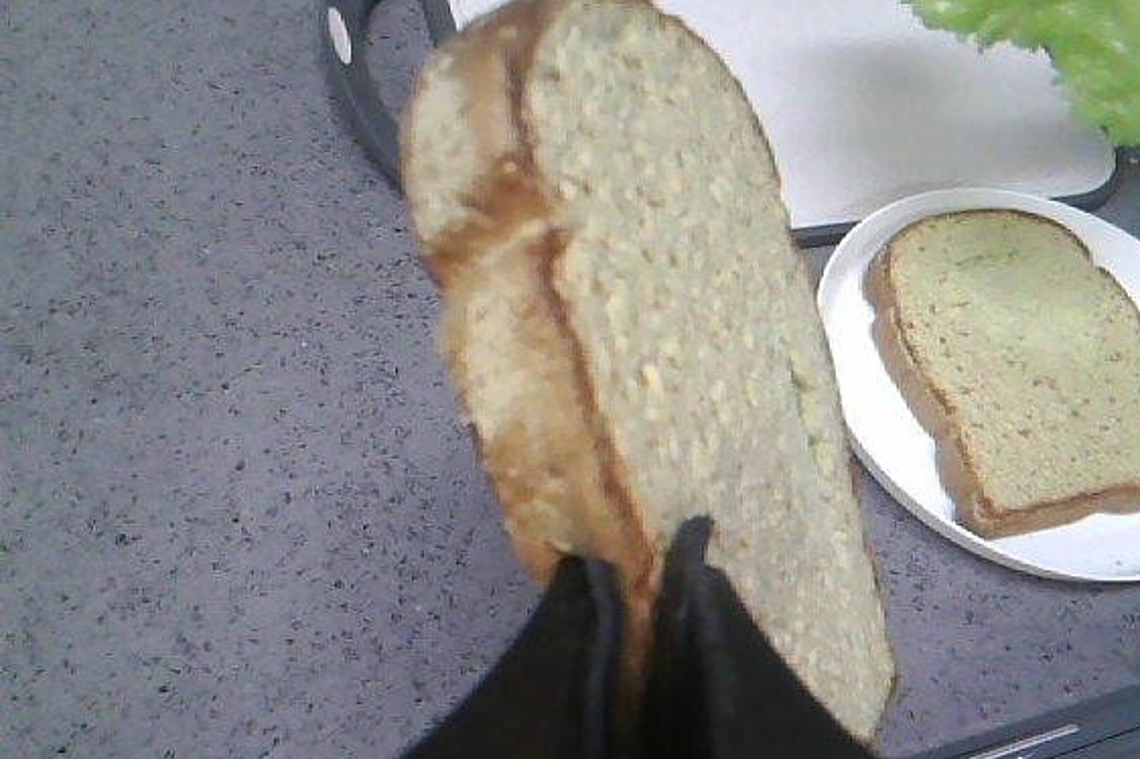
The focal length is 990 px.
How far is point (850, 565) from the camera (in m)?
0.183
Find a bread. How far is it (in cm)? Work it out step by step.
Location: (1025, 360)
Edges: (969, 211), (1109, 510)
Apparent span = √((1109 − 969)² + (510 − 211)²) = 330 px
Real span ≈ 13.8 cm
Depth = focal length × real span / apparent span = 990 × 13.8 / 330 = 41.4 cm
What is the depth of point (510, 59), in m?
0.119
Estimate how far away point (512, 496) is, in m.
0.118
